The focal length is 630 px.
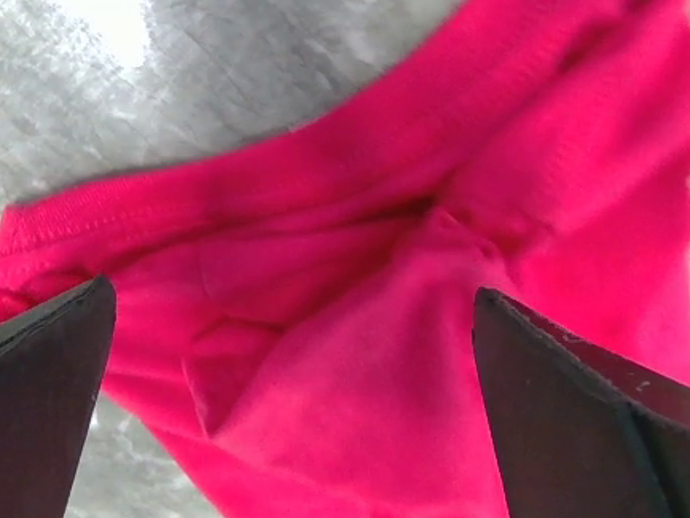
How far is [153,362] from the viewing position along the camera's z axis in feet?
0.684

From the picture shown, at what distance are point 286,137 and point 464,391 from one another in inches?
3.64

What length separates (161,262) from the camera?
7.48 inches

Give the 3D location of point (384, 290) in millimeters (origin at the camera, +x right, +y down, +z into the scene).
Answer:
(11, 9, 178)

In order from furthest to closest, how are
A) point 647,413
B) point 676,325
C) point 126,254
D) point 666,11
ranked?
point 676,325
point 126,254
point 666,11
point 647,413

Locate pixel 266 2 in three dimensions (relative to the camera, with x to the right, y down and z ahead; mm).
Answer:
(-22, -72, 169)

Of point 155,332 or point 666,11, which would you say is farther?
point 155,332

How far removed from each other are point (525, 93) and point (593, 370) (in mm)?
103

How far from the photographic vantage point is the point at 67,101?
0.178 meters

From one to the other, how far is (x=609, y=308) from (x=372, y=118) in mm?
97

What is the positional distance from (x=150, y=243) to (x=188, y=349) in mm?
38

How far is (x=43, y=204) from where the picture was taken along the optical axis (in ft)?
0.614

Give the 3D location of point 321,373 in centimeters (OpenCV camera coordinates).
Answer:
(-0.7, 3.3, 18.5)

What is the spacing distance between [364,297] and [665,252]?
0.312ft

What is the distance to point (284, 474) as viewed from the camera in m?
0.202

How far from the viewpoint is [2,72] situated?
0.172 metres

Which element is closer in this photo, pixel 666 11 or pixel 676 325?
pixel 666 11

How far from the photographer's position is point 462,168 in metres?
0.182

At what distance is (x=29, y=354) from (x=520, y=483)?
0.091 metres

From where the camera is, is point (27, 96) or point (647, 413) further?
point (27, 96)

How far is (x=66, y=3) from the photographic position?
164mm

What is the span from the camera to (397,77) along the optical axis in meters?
0.180

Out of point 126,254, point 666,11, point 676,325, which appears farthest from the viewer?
point 676,325
